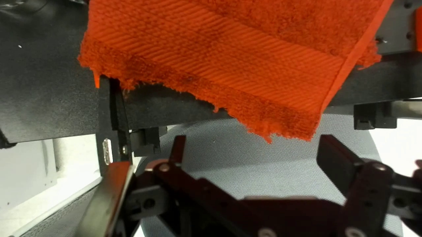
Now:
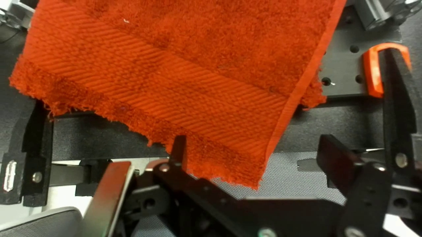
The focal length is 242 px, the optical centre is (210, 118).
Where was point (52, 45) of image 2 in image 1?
[118, 21]
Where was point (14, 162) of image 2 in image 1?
[108, 140]
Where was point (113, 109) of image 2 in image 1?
[181, 80]
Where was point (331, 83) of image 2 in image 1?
[384, 41]
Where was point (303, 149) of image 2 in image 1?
[350, 103]
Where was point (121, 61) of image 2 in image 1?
[186, 32]
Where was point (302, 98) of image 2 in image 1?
[359, 59]
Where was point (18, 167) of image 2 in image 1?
[113, 144]
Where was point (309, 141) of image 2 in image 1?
[356, 95]
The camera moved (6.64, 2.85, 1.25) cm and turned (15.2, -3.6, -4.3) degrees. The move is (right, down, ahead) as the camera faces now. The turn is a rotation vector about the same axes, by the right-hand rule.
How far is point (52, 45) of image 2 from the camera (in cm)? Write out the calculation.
Same point in image 1: (118, 21)
Lens distortion: small
Corrected for the turn = (118, 21) rotated by (-15.2, 3.6, 4.3) degrees = (145, 86)
Shift in x = 145 - 52 = 93 px
Pixels from centre = 145 - 210 = -65 px
Depth = (focal length × move right - pixels from centre × move ahead) / shift = (242 × 6.64 - (-65) × 1.25) / 93 = (1606.88 - (-81.25)) / 93 = 1688.13 / 93 = 18.2 cm
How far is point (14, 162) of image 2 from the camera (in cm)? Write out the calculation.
Same point in image 1: (108, 140)
Lens distortion: small
Corrected for the turn = (108, 140) rotated by (-15.2, 3.6, 4.3) degrees = (116, 199)
Shift in x = 116 - 14 = 102 px
Pixels from centre = 116 - 210 = -94 px
Depth = (focal length × move right - pixels from centre × move ahead) / shift = (242 × 6.64 - (-94) × 1.25) / 102 = (1606.88 - (-117.5)) / 102 = 1724.38 / 102 = 16.9 cm
